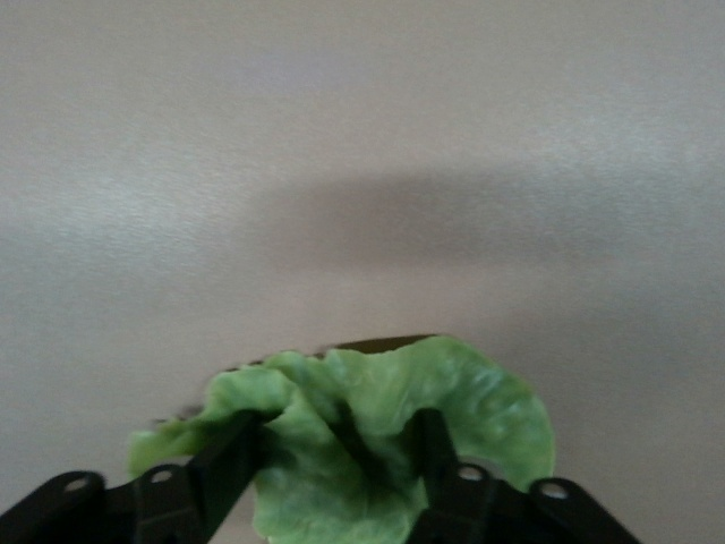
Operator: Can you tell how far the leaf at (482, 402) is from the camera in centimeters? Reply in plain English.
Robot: Maybe 14.1cm.
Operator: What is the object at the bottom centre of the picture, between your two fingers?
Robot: It looks like a green lettuce leaf.
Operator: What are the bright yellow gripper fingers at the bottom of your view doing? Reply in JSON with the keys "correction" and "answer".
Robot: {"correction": "The gripper fingers are black, not bright yellow.", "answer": "They are positioned at the green leafy item."}
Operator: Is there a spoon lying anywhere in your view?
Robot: No, there is no spoon in view.
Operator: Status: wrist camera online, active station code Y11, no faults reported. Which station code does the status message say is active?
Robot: The active station code is Y11.
